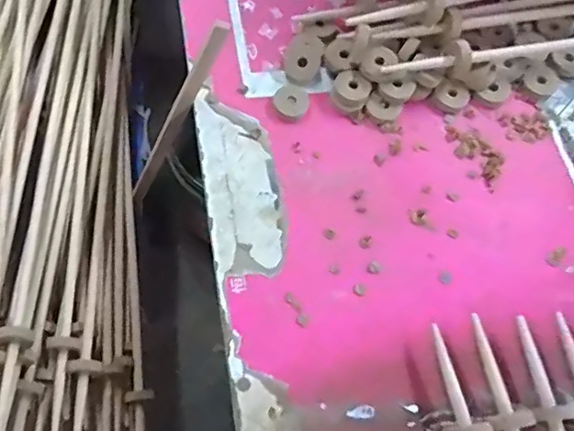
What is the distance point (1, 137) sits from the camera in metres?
0.58

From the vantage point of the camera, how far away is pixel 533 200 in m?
0.56

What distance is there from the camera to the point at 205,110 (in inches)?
20.96

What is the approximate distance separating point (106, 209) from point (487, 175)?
403 mm

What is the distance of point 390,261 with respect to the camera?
1.675 feet

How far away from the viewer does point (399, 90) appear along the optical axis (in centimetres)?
55.9

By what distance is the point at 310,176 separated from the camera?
528 mm

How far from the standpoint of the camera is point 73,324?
0.55 meters

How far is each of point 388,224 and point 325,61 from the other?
176 mm

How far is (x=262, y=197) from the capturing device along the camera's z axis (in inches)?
20.05

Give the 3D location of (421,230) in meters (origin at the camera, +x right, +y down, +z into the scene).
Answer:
(0.118, 0.014, 0.528)

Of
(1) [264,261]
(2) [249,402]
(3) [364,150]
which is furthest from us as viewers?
(3) [364,150]

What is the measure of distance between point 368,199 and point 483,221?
106 mm

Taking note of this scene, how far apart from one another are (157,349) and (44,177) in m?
0.56

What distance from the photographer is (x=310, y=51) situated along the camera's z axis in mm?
572

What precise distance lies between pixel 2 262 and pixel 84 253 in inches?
3.53

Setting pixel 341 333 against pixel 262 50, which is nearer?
pixel 341 333

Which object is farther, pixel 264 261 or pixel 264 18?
pixel 264 18

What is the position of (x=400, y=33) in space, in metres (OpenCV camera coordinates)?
(0.107, -0.176, 0.567)

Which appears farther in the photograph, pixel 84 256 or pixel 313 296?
pixel 84 256

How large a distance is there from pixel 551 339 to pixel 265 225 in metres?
0.25

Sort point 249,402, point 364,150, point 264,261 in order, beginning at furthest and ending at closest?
point 364,150
point 264,261
point 249,402

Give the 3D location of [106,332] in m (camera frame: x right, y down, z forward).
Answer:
(-0.196, 0.127, 0.575)
